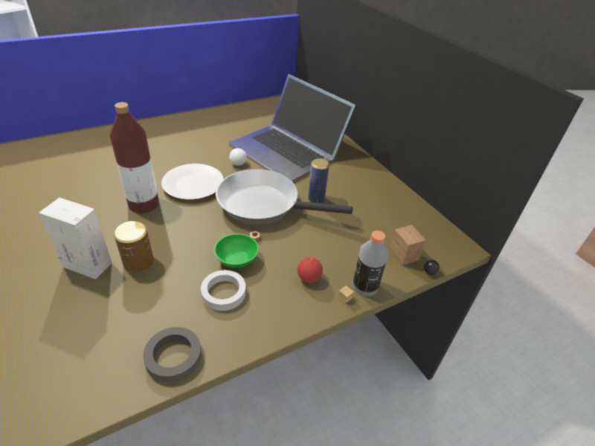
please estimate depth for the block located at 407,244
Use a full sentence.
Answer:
The camera depth at the block located at 407,244 is 1.066 m.
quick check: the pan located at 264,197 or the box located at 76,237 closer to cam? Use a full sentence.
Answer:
Between the pan located at 264,197 and the box located at 76,237, the one closer to the camera is the box.
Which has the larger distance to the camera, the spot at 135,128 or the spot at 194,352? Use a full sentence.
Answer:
In this photo, of the spot at 135,128 and the spot at 194,352, the more distant one is the spot at 135,128.
